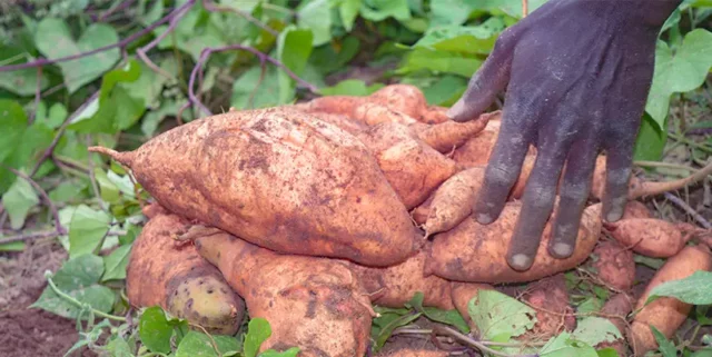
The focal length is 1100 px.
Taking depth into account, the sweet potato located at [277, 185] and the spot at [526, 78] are 17 cm apart.
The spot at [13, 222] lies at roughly 100 cm from the camera.
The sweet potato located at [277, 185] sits 69 cm from the camera.
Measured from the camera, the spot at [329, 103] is 85 cm away.
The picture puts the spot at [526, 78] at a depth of 71 cm.
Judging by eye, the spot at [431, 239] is 76 cm from the camera.
